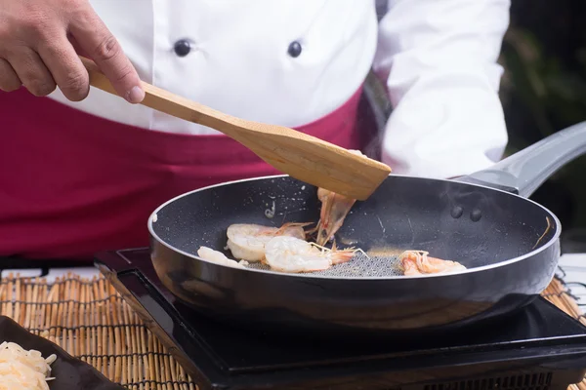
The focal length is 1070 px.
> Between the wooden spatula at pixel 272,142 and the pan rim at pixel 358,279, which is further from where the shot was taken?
wooden spatula
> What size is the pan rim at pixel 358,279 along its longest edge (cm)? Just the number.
26.0
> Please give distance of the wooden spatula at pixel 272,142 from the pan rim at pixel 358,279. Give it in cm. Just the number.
19.2
